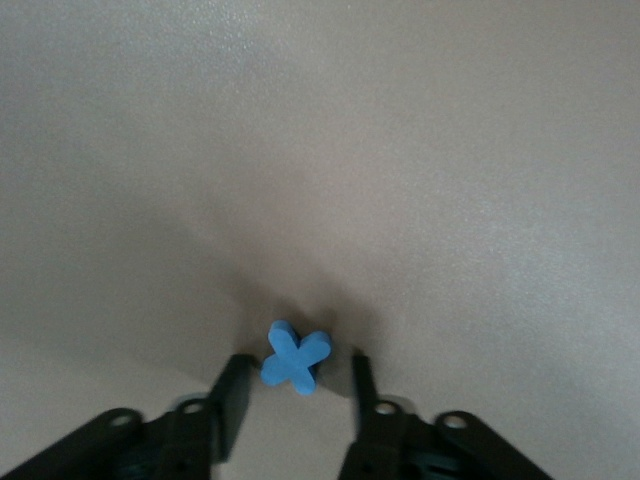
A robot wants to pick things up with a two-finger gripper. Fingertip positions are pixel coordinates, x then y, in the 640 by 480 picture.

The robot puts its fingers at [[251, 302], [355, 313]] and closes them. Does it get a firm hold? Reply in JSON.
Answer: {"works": false, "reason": "slips"}

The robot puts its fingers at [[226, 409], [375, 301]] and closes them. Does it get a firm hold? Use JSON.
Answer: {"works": true}

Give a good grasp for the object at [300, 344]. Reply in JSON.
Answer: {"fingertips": [[237, 338], [350, 367]]}

